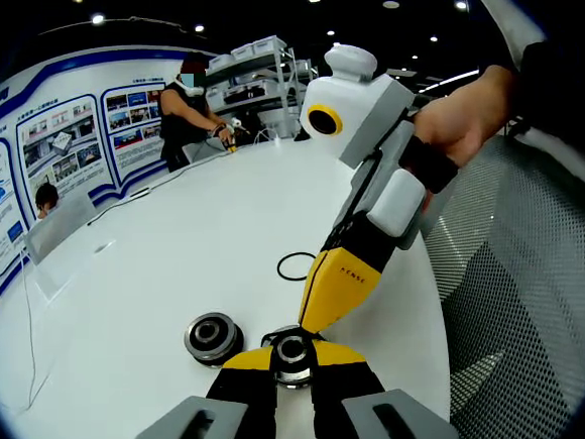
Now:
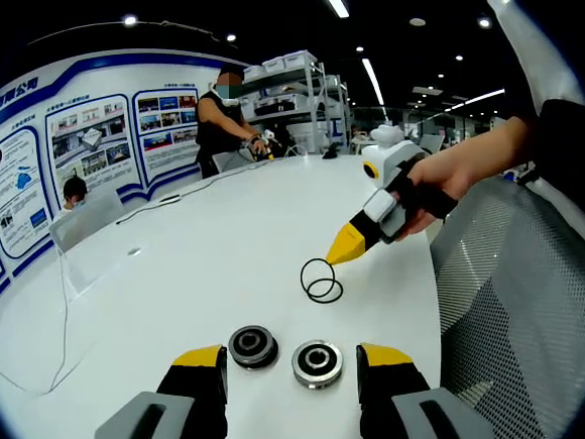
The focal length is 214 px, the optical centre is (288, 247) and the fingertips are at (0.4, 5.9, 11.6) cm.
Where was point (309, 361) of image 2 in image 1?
[282, 355]
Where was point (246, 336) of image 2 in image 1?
[204, 326]
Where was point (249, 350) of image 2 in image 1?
[208, 343]
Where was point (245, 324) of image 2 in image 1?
[206, 312]
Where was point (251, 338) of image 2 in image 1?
[209, 328]
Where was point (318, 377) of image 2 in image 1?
[296, 375]
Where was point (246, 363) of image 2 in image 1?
[207, 360]
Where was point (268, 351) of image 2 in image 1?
[230, 344]
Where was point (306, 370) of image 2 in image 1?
[281, 366]
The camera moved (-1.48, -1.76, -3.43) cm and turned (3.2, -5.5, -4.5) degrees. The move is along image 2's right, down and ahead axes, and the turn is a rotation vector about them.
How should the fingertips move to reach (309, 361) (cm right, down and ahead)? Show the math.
In image 1: (282, 355)
Lens distortion: too large to triangulate
Depth ≈ 15.0 cm
Right of the camera ≈ 1.6 cm
Down from the camera ≈ 9.0 cm
Offset = (right, down, depth) - fingertips = (1.6, 9.0, 15.0) - (0.4, 5.9, 11.6) = (1.2, 3.1, 3.4) cm
Between the fingers? no
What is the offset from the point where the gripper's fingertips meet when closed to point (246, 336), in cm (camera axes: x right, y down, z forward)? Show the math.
In image 1: (204, 326)
Lens distortion: too large to triangulate
Depth ≈ 17.8 cm
Right of the camera ≈ -3.8 cm
Down from the camera ≈ 8.1 cm
Offset = (right, down, depth) - fingertips = (-3.8, 8.1, 17.8) - (0.4, 5.9, 11.6) = (-4.2, 2.2, 6.2) cm
Between the fingers? no
